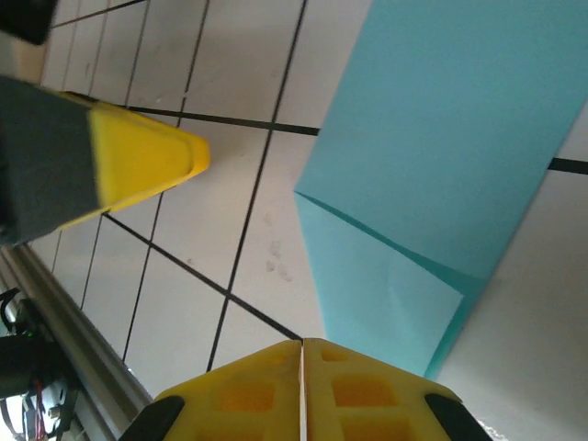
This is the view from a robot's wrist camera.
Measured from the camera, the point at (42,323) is 40.1 cm away.
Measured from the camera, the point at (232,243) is 21.5 cm away.
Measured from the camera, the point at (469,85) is 13.6 cm away.
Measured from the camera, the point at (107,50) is 37.3 cm away.
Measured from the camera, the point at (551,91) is 11.9 cm away.
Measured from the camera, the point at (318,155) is 17.9 cm away.
